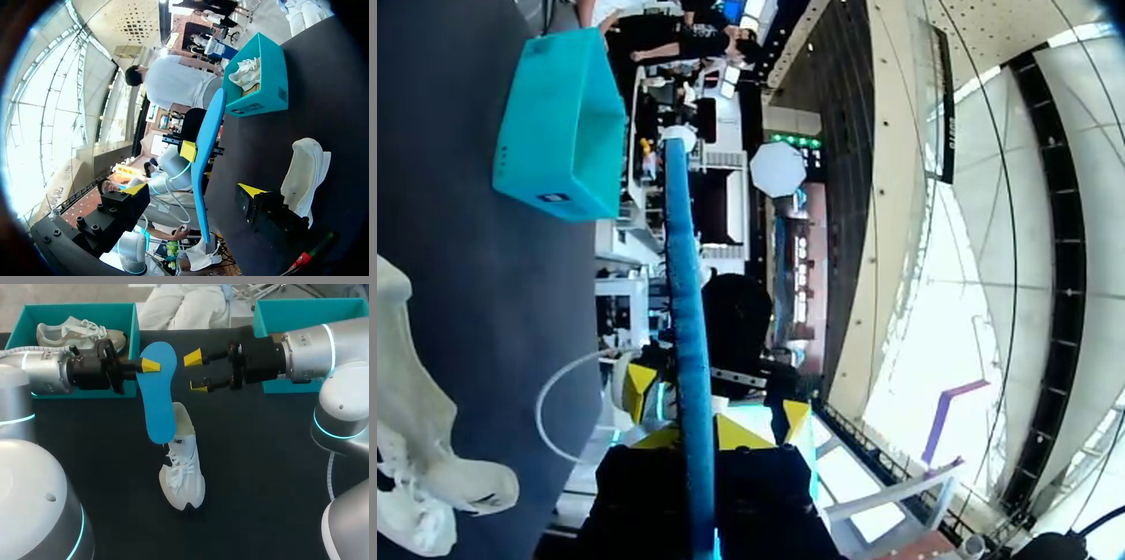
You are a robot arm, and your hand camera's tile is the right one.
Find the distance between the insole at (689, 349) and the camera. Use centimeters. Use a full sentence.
The range from the camera to the insole at (689, 349) is 6.9 cm.
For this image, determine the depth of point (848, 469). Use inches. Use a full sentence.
Point (848, 469) appears at a camera distance of 129.6 in.
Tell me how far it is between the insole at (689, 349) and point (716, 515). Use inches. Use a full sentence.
Taking depth into account, the insole at (689, 349) and point (716, 515) are 1.7 in apart.
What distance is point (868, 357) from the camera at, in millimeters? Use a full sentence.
In camera coordinates, point (868, 357) has a depth of 5911 mm.
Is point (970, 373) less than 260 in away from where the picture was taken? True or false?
true
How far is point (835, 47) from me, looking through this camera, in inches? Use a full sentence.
Point (835, 47) appears at a camera distance of 225.7 in.
